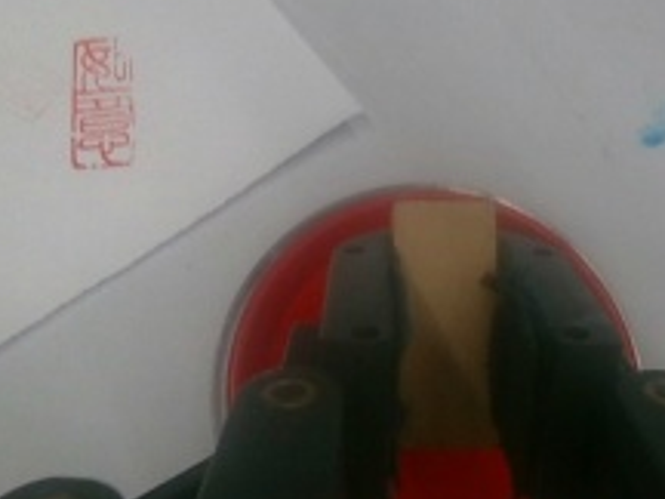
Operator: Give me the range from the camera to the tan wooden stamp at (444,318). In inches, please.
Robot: Somewhere near 3.7 inches.
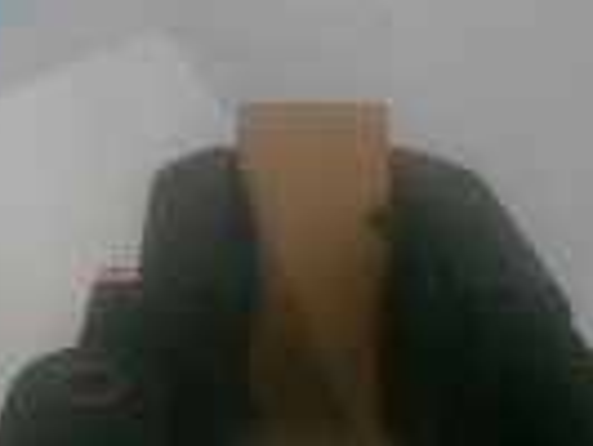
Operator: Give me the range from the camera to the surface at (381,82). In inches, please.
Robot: Somewhere near 9.0 inches.
